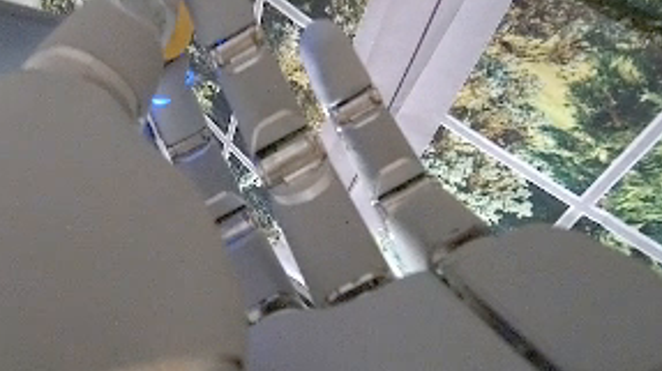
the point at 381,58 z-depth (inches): 18.9
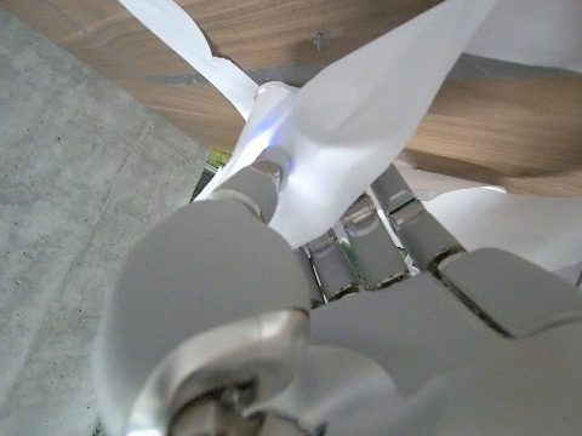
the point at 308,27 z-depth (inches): 7.3
